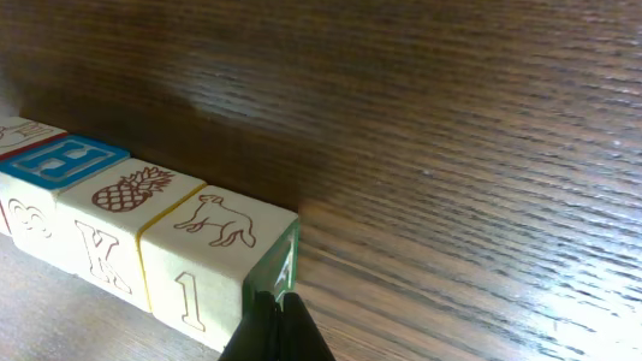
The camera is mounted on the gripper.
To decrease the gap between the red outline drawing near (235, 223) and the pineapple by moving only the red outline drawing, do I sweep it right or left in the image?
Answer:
left
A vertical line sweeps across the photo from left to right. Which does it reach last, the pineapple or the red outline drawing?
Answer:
the red outline drawing
